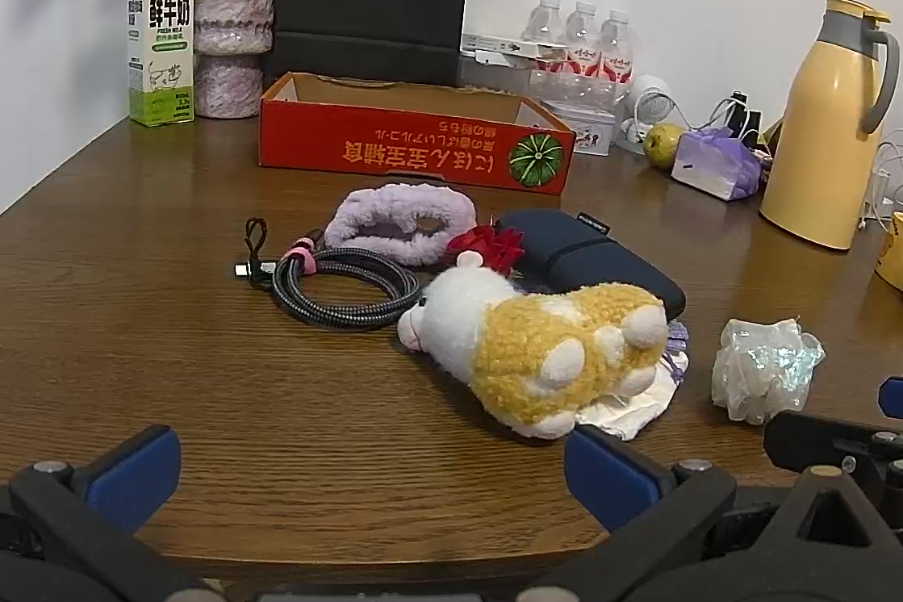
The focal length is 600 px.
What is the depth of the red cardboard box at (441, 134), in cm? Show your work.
True size ≈ 32.0 cm
Edges: (261, 117), (572, 147)
Apparent size = √((572 − 261)² + (147 − 117)²) = 312 px
Depth = focal length × true size ÷ apparent size = 600 × 32.0 ÷ 312 = 61.5 cm
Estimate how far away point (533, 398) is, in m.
0.245
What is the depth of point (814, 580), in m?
0.052
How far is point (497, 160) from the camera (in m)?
0.597
